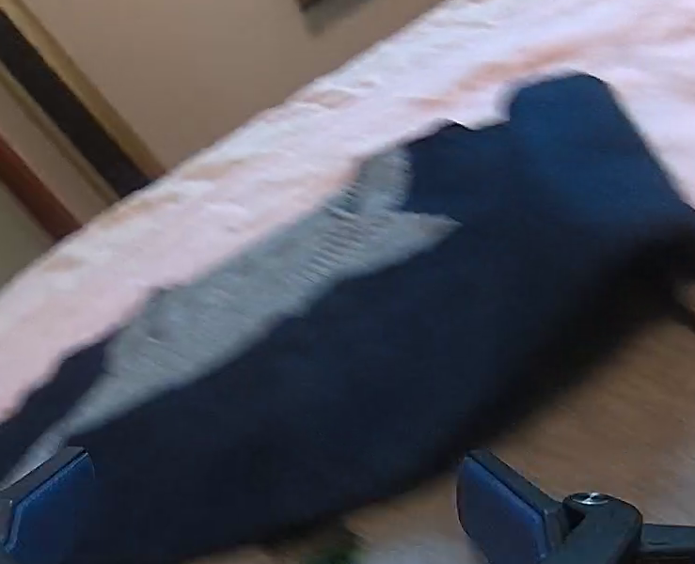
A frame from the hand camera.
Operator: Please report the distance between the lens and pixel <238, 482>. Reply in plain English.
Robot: 22.9 centimetres from the camera.
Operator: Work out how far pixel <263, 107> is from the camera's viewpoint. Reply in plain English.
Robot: 139.7 centimetres from the camera.
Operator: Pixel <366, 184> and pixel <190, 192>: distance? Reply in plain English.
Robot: roughly 27.7 centimetres
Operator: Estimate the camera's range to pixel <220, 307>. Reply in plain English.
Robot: Estimated at 35.7 centimetres.
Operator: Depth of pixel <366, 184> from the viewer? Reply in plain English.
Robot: The depth is 36.8 centimetres.
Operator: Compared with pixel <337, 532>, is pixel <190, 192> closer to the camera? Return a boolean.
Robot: False
